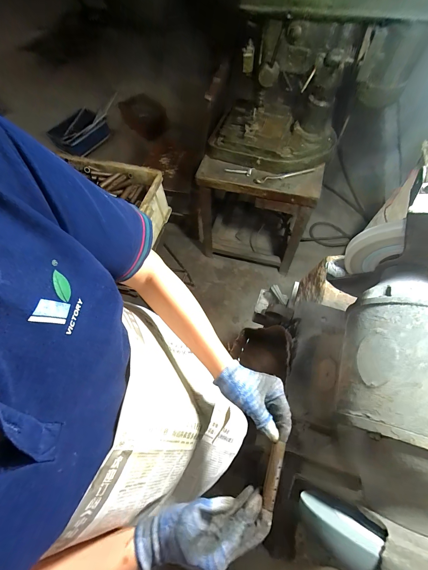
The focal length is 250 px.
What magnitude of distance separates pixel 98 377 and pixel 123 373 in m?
0.043

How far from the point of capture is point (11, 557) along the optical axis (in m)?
0.171

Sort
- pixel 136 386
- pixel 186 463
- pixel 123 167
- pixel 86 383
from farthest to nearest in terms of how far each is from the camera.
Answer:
pixel 123 167, pixel 186 463, pixel 136 386, pixel 86 383

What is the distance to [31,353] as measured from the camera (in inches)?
6.88

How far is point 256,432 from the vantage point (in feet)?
2.064

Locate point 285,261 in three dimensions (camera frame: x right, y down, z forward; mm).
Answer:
(429, -141, 1479)

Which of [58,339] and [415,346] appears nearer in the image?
[58,339]

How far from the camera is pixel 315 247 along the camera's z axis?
168.6cm

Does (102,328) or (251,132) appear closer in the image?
(102,328)

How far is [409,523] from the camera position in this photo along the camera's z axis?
0.274 metres

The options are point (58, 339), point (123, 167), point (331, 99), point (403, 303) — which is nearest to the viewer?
point (58, 339)

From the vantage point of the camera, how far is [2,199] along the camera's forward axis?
16.4cm

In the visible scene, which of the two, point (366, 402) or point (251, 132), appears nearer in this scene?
point (366, 402)

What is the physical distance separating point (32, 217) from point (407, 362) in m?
0.423

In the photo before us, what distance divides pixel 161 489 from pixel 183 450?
0.055 metres

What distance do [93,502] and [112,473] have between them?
0.027m

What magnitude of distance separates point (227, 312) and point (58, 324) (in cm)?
121.8

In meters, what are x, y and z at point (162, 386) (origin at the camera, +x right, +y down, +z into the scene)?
(-0.075, 0.149, 0.362)

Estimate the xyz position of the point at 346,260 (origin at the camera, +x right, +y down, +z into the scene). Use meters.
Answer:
(0.266, -0.048, 0.495)

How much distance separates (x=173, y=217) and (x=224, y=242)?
1.295 ft

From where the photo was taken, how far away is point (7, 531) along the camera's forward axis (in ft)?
0.534

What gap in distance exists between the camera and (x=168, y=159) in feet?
4.638

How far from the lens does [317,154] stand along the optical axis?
104.7cm
